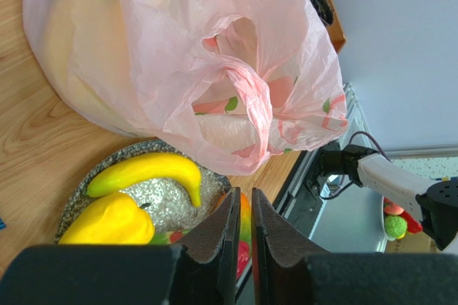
Operator: If the two vertical halves of the frame changed places, would the yellow fruit at (111, 222) be found to the right of the centre line?
Robot: Yes
Operator: Would turning the camera to the left make the yellow fruit at (111, 222) drift toward the edge of the frame?
Robot: No
